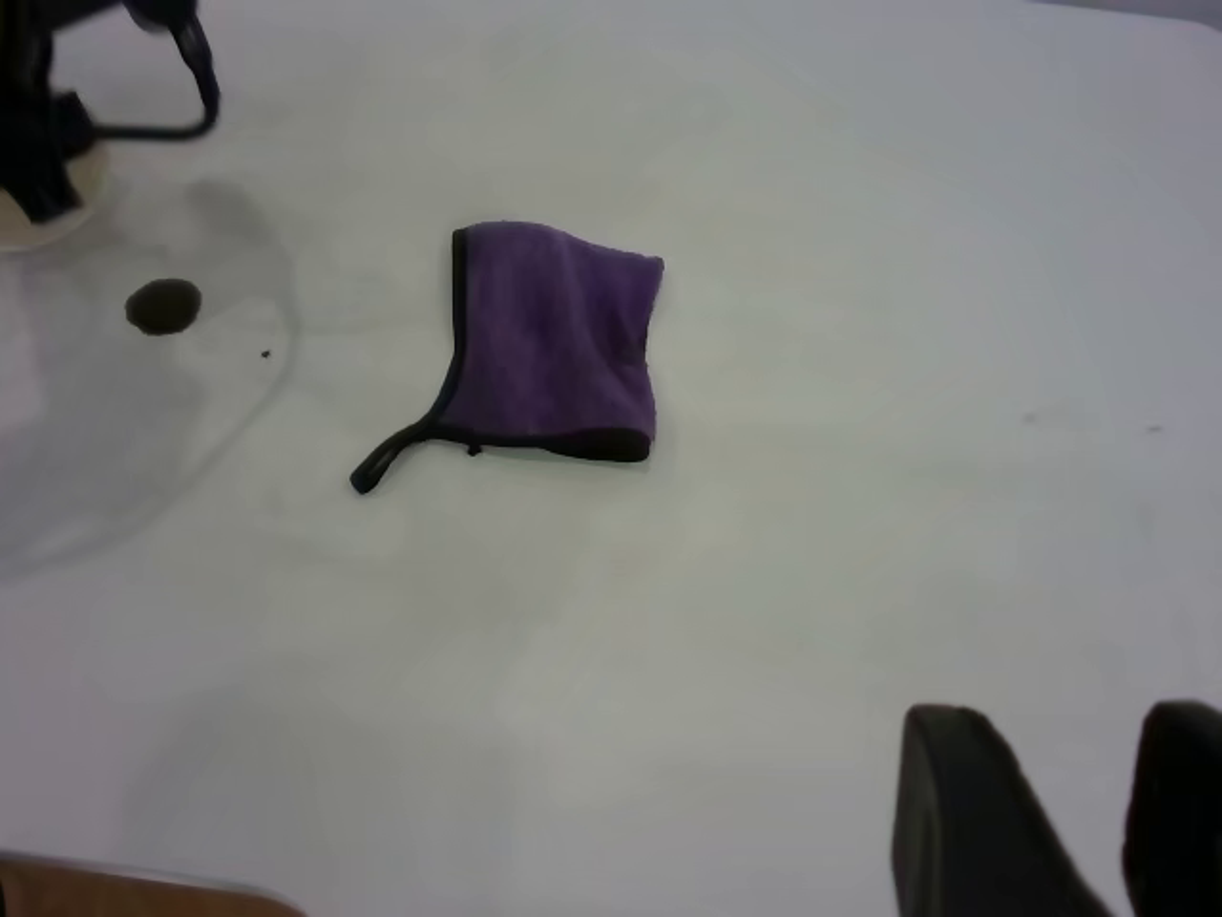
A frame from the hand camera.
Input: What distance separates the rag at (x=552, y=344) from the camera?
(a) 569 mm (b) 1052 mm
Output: a
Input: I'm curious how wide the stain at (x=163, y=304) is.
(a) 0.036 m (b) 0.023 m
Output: a
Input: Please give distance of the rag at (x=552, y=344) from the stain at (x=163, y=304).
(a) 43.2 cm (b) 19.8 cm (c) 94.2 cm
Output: b
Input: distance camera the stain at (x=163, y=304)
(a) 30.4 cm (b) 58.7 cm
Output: b
